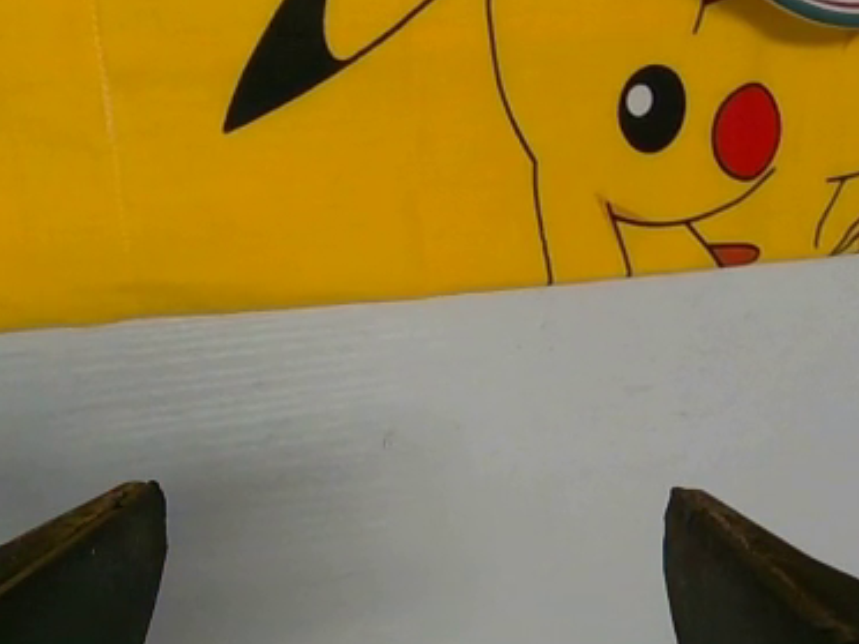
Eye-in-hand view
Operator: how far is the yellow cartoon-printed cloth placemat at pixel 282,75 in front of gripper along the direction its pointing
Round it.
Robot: 16 centimetres.
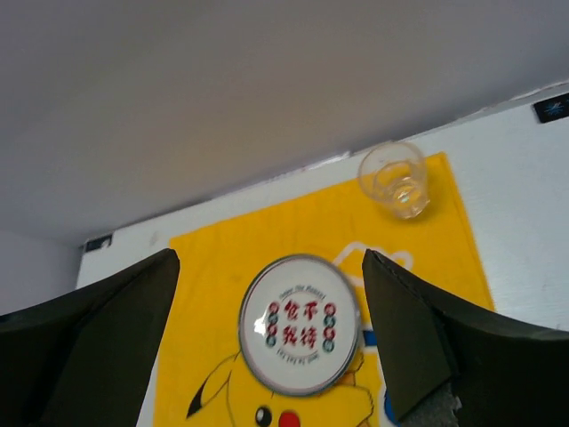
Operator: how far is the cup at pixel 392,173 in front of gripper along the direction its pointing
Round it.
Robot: 27 centimetres.
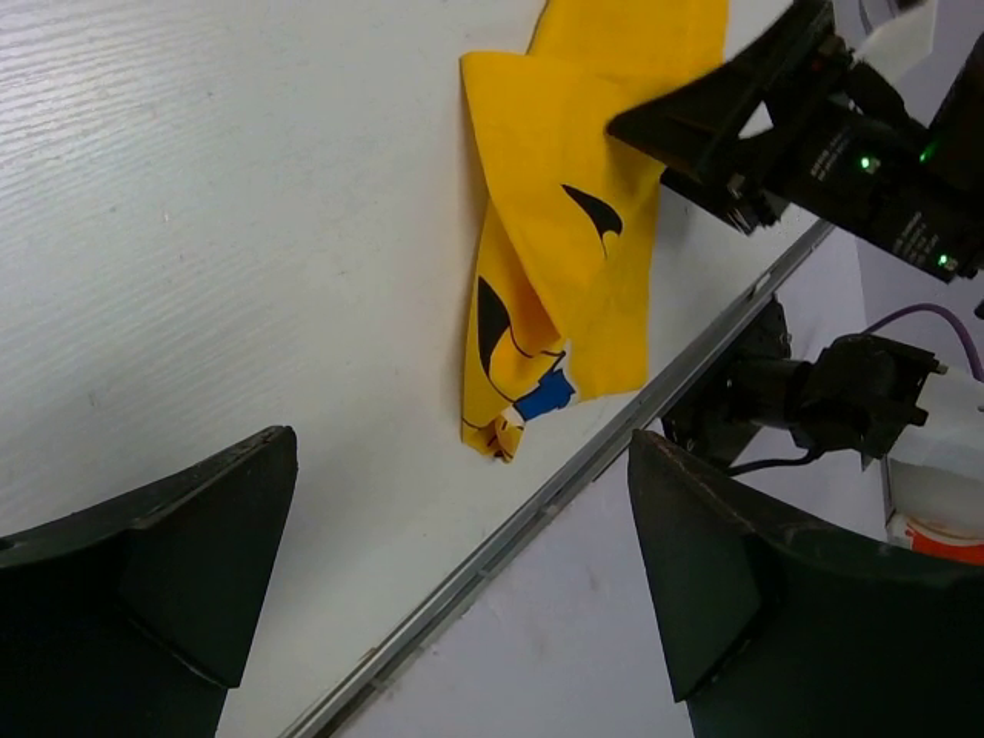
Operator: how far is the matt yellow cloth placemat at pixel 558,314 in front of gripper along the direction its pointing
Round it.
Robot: 16 centimetres.
